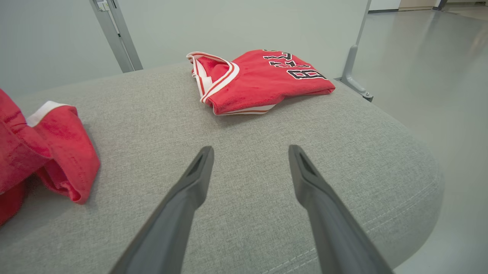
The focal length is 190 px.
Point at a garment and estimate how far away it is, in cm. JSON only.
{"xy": [244, 85], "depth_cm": 26.2}
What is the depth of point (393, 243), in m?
0.183
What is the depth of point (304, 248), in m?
0.154
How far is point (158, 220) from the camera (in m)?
0.065
